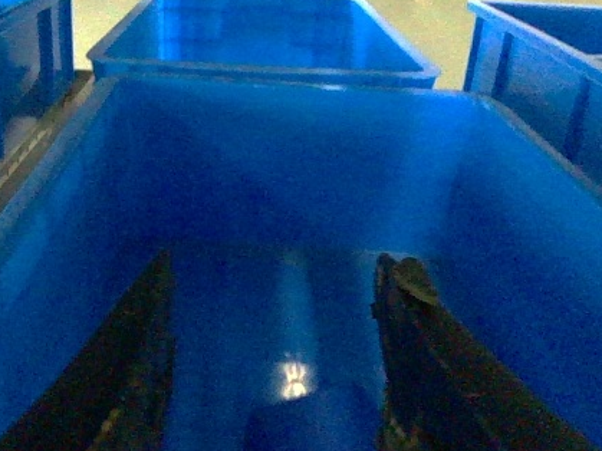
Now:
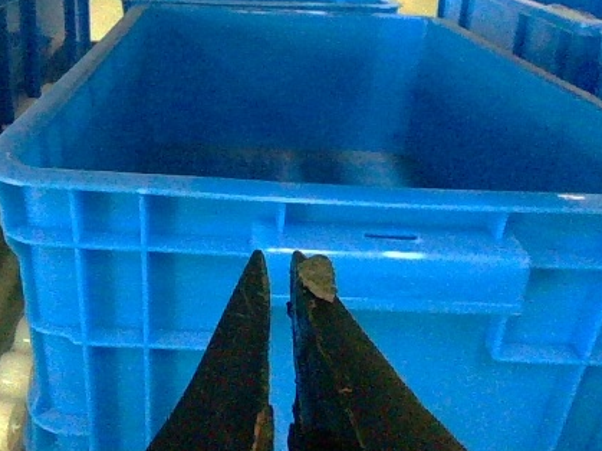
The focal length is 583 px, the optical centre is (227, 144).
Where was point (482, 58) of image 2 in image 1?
[558, 185]
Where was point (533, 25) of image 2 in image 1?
out of view
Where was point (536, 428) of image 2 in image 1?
out of view
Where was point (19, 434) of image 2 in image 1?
out of view
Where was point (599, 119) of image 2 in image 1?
out of view
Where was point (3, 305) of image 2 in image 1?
out of view
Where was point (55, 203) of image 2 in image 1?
out of view
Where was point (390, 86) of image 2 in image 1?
[423, 178]
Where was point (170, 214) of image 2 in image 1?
out of view
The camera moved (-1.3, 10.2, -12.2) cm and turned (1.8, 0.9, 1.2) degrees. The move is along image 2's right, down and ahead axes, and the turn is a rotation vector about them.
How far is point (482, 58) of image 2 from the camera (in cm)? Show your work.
Match in image 1: (558, 185)
Lens distortion: small
With the camera's turn undone = (558, 185) rotated by (-1.8, -0.9, -1.2) degrees = (548, 196)
Shift in y = 196 − 58 = 138 px
Pixels from centre = 196 − 144 = 52 px
Depth = (focal length × move down − pixels from centre × move ahead) / shift = (583 × 10.2 − 52 × (-12.2)) / 138 = (5946.6 − (-634.4)) / 138 = 6581 / 138 = 47.7 cm
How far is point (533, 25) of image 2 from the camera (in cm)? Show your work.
Match in image 1: out of view, so can't triangulate
Estimated depth ≈ 68.4 cm
